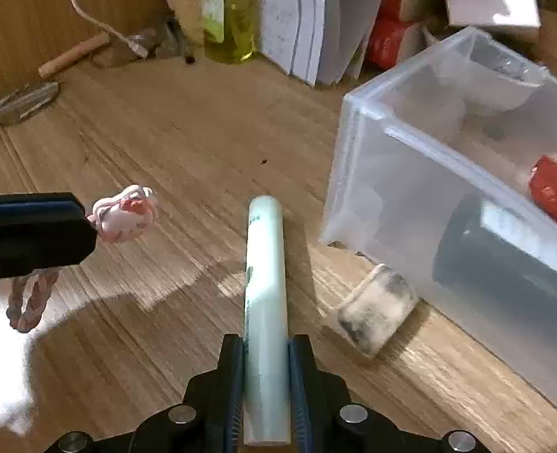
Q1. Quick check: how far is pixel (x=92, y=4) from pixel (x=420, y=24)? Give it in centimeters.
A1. 31.8

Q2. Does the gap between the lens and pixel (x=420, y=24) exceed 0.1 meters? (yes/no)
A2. Yes

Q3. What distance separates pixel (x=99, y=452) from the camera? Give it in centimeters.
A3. 6.1

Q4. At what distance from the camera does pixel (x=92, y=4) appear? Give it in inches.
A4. 11.1

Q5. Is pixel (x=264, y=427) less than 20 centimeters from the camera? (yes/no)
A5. Yes

